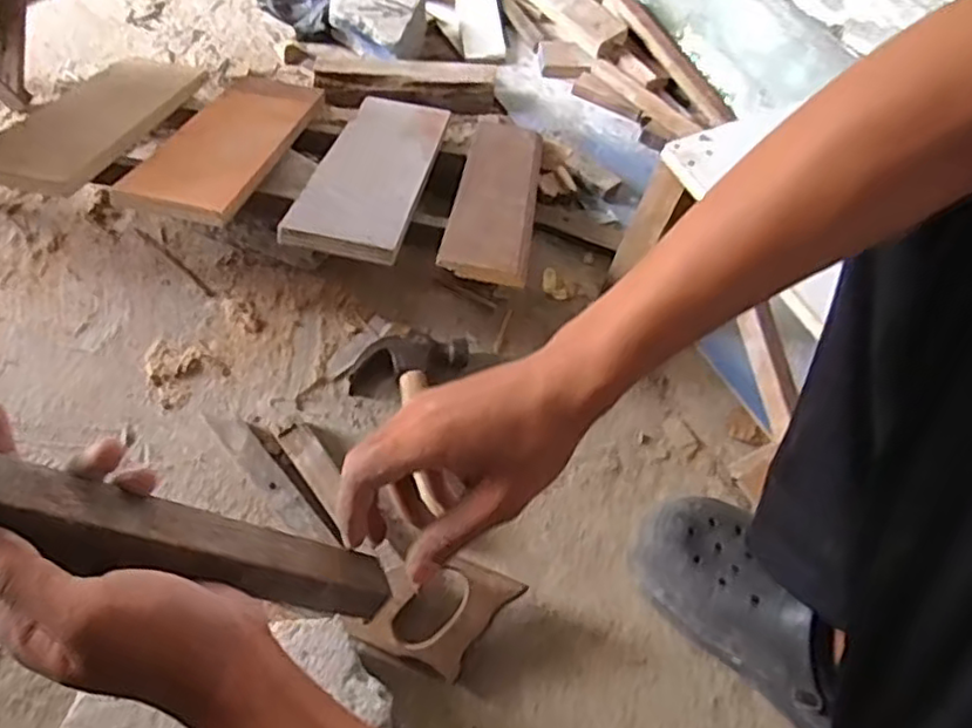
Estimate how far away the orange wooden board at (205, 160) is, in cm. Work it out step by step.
Opposite edges: (115, 201), (321, 94)
Actual size ~ 26.3 cm
Size in pixels = sqrt((321 - 115)**2 + (201 - 94)**2) = 232 px
Focal length ~ 740 px
Depth = focal length * actual size / size in pixels = 740 * 26.3 / 232 = 83.9 cm
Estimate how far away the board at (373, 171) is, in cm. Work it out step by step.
Opposite edges: (393, 100), (331, 255)
Actual size ~ 18.2 cm
Size in pixels = sqrt((393 - 331)**2 + (255 - 100)**2) = 167 px
Depth = focal length * actual size / size in pixels = 740 * 18.2 / 167 = 80.6 cm
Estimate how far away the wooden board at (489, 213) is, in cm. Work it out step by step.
Opposite edges: (515, 124), (478, 282)
Actual size ~ 18.2 cm
Size in pixels = sqrt((515 - 478)**2 + (282 - 124)**2) = 162 px
Depth = focal length * actual size / size in pixels = 740 * 18.2 / 162 = 83.1 cm
